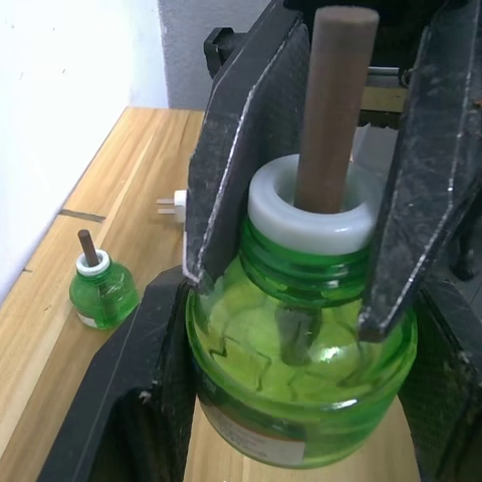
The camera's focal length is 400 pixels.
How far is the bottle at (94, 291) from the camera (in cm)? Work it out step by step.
Actual span ≈ 4.3 cm
Edges: (72, 303), (131, 274)
Span in pixels = √((131 - 72)² + (303 - 274)²) = 66 px
Distance = focal length × actual span / span in pixels = 400 × 4.3 / 66 = 26.1 cm
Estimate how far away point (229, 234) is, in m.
0.07
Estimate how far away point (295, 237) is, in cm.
5.7
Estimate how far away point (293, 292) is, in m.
0.06
